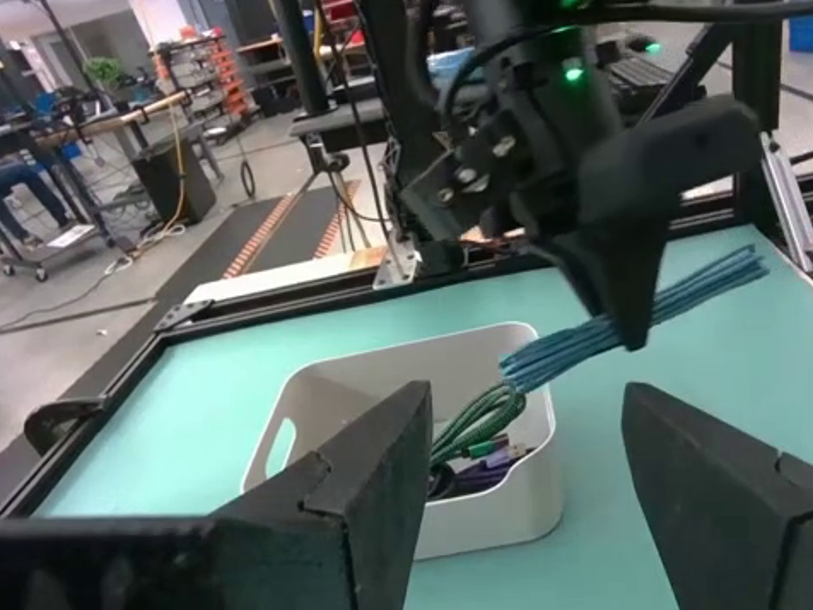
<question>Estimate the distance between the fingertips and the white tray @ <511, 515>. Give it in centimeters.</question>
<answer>26.9 centimeters</answer>
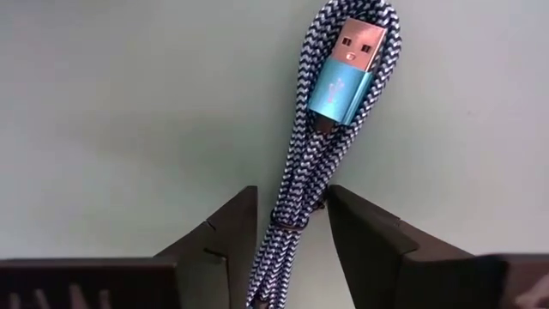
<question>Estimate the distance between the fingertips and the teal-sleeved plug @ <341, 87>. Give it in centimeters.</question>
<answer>4.6 centimeters</answer>
